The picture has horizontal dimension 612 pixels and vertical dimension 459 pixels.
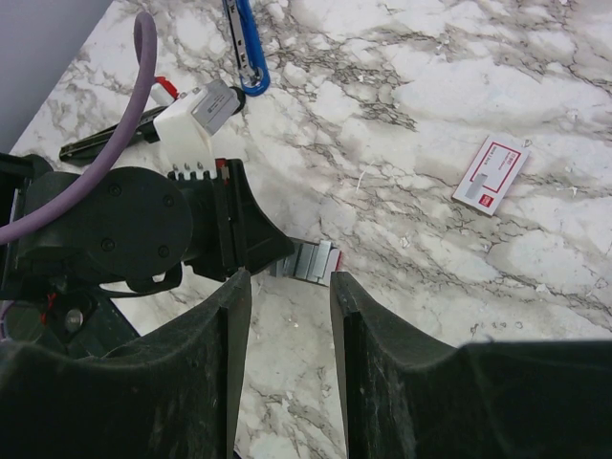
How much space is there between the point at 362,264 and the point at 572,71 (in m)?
0.265

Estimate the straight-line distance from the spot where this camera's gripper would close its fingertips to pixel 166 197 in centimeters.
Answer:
9.1

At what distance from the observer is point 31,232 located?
16.0 centimetres

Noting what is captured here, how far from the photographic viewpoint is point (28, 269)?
0.624 feet

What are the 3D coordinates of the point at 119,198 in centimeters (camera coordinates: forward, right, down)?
(18.2, -9.2, -1.6)

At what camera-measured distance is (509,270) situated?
33.0cm

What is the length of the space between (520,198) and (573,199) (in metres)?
0.041

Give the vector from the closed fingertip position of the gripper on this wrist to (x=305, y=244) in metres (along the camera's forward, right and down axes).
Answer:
(0.248, 0.004, -0.004)

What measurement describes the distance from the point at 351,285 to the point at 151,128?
0.453 m

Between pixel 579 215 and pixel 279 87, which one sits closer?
pixel 579 215

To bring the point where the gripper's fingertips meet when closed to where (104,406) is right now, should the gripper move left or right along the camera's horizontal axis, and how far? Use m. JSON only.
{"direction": "left", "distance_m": 0.018}

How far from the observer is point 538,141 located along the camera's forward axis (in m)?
0.343

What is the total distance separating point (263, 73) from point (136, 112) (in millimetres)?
321

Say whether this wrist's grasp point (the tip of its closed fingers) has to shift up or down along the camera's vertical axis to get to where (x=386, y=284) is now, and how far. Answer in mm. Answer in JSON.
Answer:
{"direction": "down", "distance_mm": 33}

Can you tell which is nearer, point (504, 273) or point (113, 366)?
point (113, 366)

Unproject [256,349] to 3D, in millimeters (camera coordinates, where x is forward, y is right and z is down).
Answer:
(398, -54, 125)

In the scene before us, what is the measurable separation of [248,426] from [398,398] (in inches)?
15.16

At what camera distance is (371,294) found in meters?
0.368

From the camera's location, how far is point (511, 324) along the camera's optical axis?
32.2 centimetres

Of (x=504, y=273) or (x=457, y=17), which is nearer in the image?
(x=504, y=273)

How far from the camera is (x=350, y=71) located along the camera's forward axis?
1.396ft

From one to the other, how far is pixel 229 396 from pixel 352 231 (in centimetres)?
29.5

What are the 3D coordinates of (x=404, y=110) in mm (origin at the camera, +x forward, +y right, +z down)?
(394, 102, -127)

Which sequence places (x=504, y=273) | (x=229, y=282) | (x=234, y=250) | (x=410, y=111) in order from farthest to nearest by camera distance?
(x=410, y=111), (x=504, y=273), (x=234, y=250), (x=229, y=282)

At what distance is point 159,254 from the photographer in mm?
193

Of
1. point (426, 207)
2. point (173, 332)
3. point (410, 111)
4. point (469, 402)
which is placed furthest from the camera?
point (410, 111)

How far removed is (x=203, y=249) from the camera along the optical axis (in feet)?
0.969
